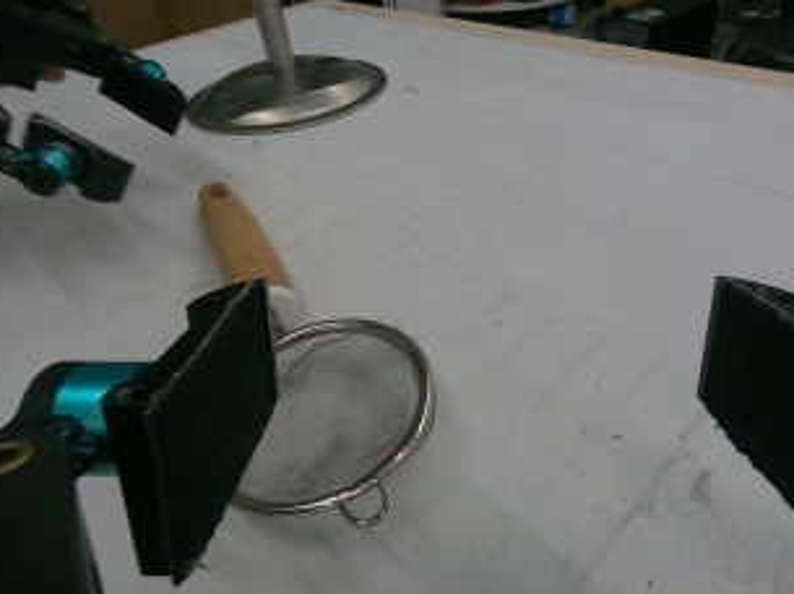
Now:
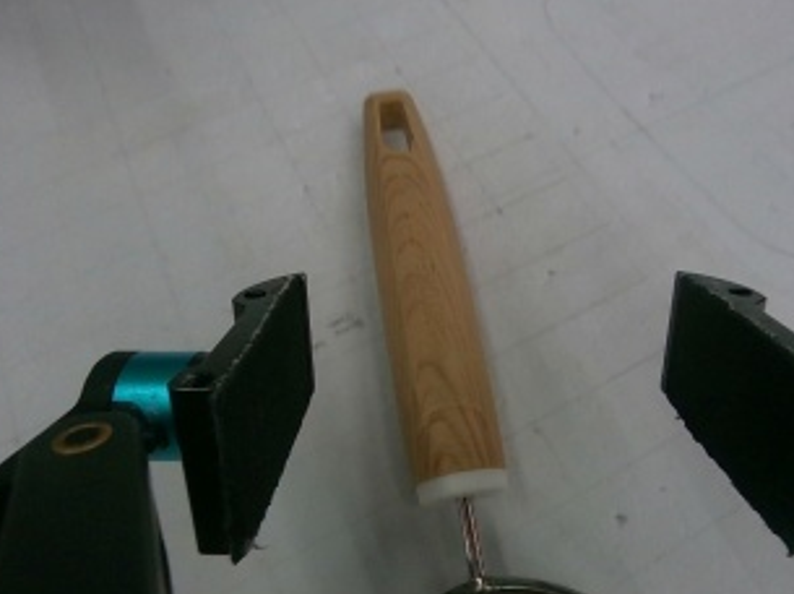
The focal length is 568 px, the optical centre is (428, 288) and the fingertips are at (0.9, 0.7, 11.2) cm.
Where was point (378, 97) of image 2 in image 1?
[206, 186]
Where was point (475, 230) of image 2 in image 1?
[275, 232]
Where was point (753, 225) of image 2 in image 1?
[436, 194]
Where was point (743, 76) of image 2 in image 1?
[426, 145]
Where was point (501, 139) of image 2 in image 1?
[288, 196]
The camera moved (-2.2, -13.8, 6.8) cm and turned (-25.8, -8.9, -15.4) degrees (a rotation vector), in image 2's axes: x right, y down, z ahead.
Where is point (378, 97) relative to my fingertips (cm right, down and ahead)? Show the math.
Same point in image 1: (206, 186)
Lens distortion: small
Without the rotation = (206, 186) rotated by (25.8, 8.9, 15.4) degrees = (343, -168)
Shift in y = -168 - 97 = -265 px
Pixels from centre = -168 - 288 = -456 px
Depth = (focal length * move down - pixels from centre * move ahead) / shift = (568 * (-13.8) - (-456) * 6.8) / (-265) = (-7838.4 - (-3100.8)) / (-265) = -4737.6 / (-265) = 17.9 cm
Right of the camera = (x - centre x) * depth / focal length = (378 - 428) * 17.9 / 568 = -1.6 cm
Down from the camera = (y - centre y) * depth / focal length = (97 - 288) * 17.9 / 568 = -6.0 cm
From the fingertips = (right, down, depth) - fingertips = (-1.6, -6.0, 17.9) - (0.9, 0.7, 11.2) = (-2.5, -6.7, 6.7) cm
If I closed now, would that point be between the fingertips? no
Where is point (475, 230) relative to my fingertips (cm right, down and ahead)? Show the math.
Same point in image 1: (275, 232)
Lens distortion: small
Without the rotation = (275, 232) rotated by (25.8, 8.9, 15.4) degrees = (410, -85)
Shift in y = -85 - 230 = -315 px
Pixels from centre = -85 - 288 = -373 px
Depth = (focal length * move down - pixels from centre * move ahead) / shift = (568 * (-13.8) - (-373) * 6.8) / (-315) = (-7838.4 - (-2536.4)) / (-315) = -5302 / (-315) = 16.8 cm
Right of the camera = (x - centre x) * depth / focal length = (475 - 428) * 16.8 / 568 = 1.4 cm
Down from the camera = (y - centre y) * depth / focal length = (230 - 288) * 16.8 / 568 = -1.7 cm
From the fingertips = (right, down, depth) - fingertips = (1.4, -1.7, 16.8) - (0.9, 0.7, 11.2) = (0.5, -2.4, 5.6) cm
If I closed now, would that point be between the fingertips? no
